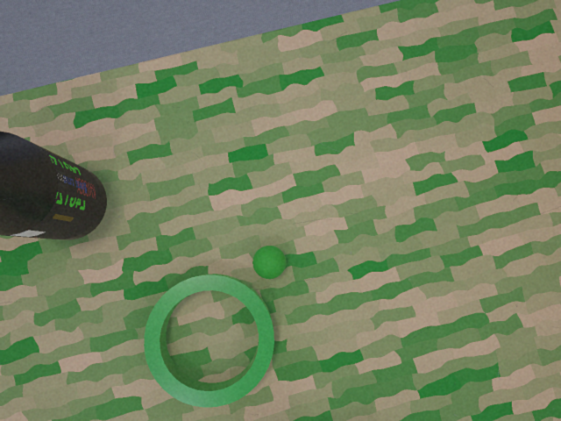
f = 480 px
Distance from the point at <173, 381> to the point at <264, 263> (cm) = 11.3
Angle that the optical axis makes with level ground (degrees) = 84
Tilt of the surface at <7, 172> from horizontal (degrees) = 60
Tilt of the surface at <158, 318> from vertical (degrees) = 89
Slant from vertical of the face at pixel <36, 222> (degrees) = 0
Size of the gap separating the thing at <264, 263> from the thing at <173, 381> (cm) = 1.2
